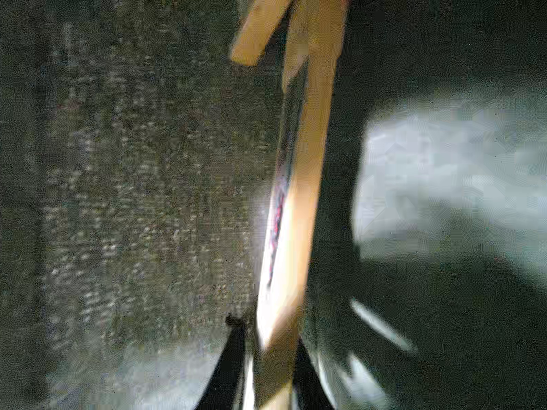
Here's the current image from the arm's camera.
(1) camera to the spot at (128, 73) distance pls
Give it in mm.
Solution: About 84 mm
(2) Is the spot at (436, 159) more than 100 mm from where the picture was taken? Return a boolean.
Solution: False
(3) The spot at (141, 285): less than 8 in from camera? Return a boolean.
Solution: True
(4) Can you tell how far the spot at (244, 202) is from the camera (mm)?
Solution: About 106 mm
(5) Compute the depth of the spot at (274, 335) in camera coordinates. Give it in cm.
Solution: About 6.6 cm
